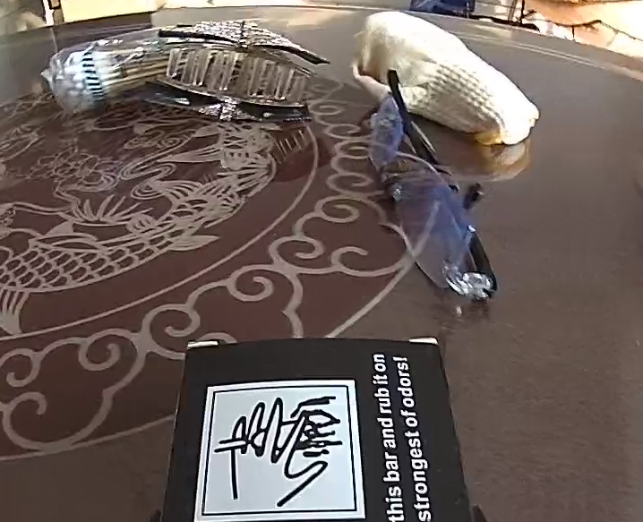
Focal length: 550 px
Q: Which is farther away in this picture, the surface at (212,481) or the cream knitted glove at (445,75)?
1: the cream knitted glove at (445,75)
2: the surface at (212,481)
A: 1
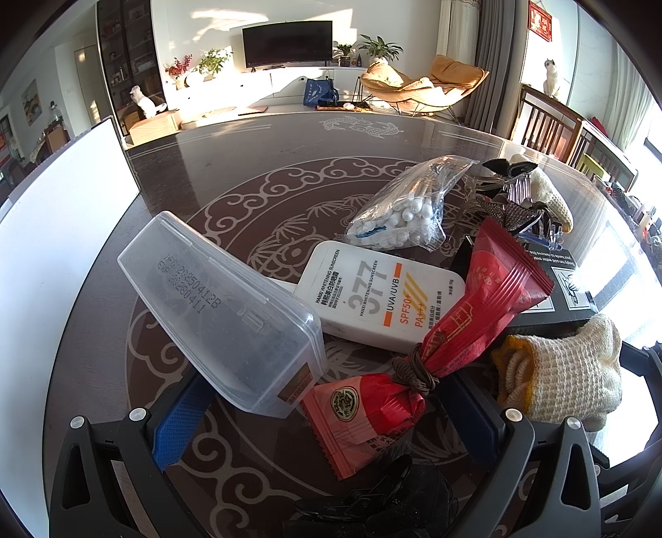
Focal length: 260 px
Q: Which is farther away in this picture, the surface at (205,347) or the low white cabinet at (248,89)?
1: the low white cabinet at (248,89)
2: the surface at (205,347)
A: 1
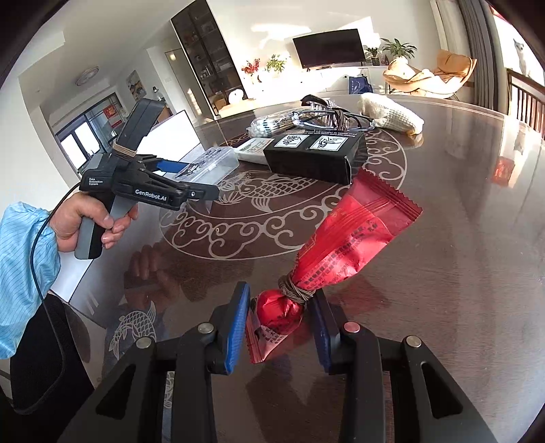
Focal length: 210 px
Q: Which is farther away in this picture, the surface at (230,152) or the red wrapper at (347,234)?
1: the red wrapper at (347,234)
2: the surface at (230,152)
A: 2
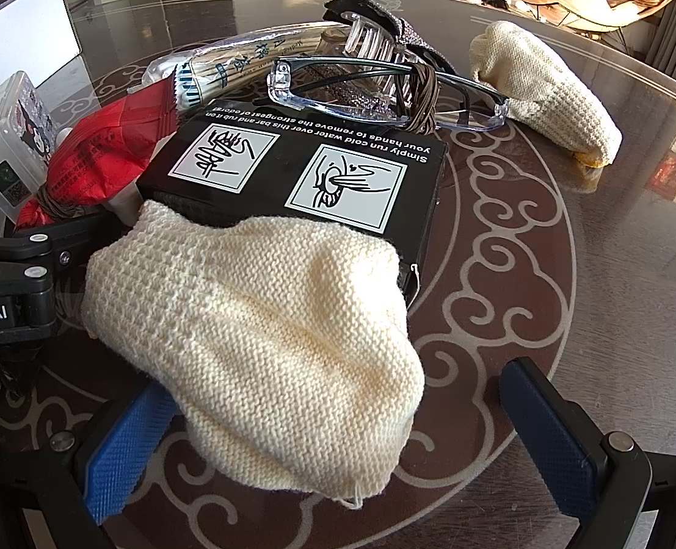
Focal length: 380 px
Q: Which is farther away in this picture, the black box at (302,174) or the cream knit glove at (265,339)?
1: the black box
2: the cream knit glove
A: 1
